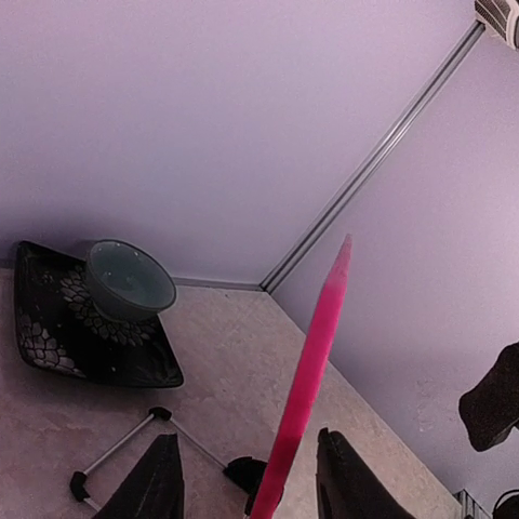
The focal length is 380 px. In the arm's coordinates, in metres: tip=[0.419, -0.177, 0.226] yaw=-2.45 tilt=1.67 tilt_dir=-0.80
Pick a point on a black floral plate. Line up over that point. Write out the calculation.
Black floral plate: pixel (64, 335)
Spot straight below the gripper: (249, 449)
Gap right in the image ≈ -0.087 m
Gap up in the image ≈ 0.247 m
Image right, in the arm's axes = (cos(yaw), sin(yaw)) = (cos(-2.45), sin(-2.45)) = (-0.770, -0.638)
Image up, in the arm's axes = (-sin(yaw), cos(yaw)) = (0.638, -0.770)
Move = gap right × image right + gap up × image up = -0.087 × (-0.770, -0.638) + 0.247 × (0.638, -0.770) = (0.225, -0.135) m
Target = tip + move = (0.419, -0.177) + (0.225, -0.135) = (0.644, -0.312) m
Distance to move = √(0.225² + (-0.135)²) = 0.262 m
Lined up before the move (within 0.02 m)? 0.262 ≥ 0.02, so no
